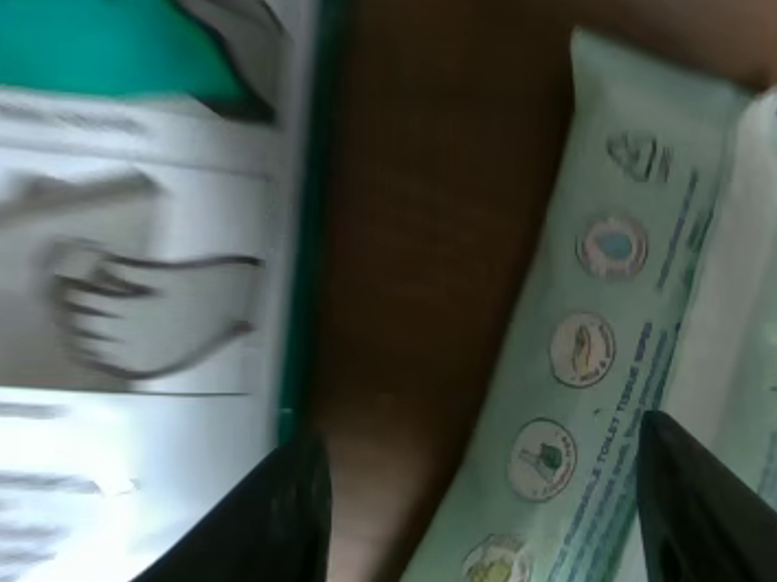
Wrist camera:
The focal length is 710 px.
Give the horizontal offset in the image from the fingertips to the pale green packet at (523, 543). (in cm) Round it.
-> 1 centimetre right
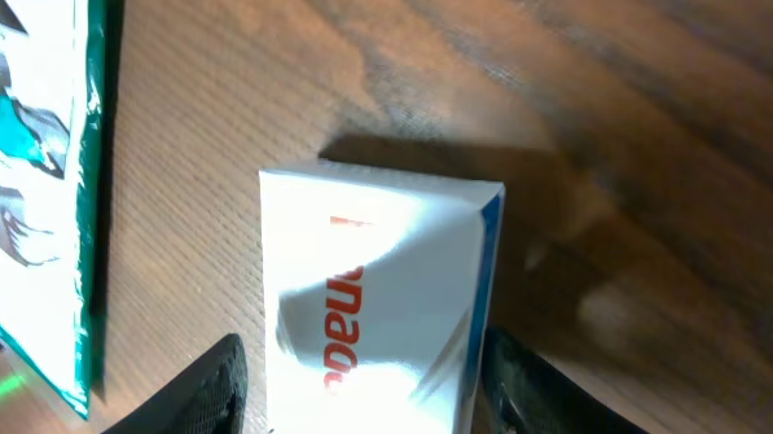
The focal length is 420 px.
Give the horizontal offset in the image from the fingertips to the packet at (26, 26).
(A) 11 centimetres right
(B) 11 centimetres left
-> (B) 11 centimetres left
